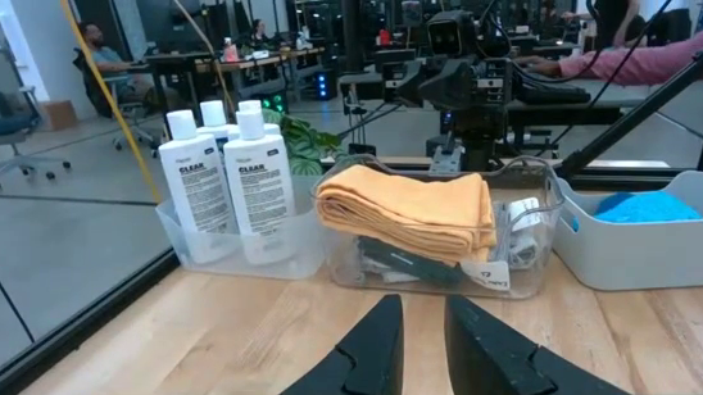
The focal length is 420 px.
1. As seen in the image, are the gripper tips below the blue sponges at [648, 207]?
Yes.
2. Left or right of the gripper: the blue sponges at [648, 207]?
Right.
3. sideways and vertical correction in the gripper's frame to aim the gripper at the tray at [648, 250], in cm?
Right by 25.0 centimeters; down by 9.7 centimeters.
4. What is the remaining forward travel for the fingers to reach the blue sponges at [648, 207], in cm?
33.1 centimeters.
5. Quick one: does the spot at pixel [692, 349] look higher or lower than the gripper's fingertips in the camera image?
Lower.
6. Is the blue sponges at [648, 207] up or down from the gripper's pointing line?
Down.
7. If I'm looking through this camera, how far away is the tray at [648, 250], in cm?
40.4 centimeters.
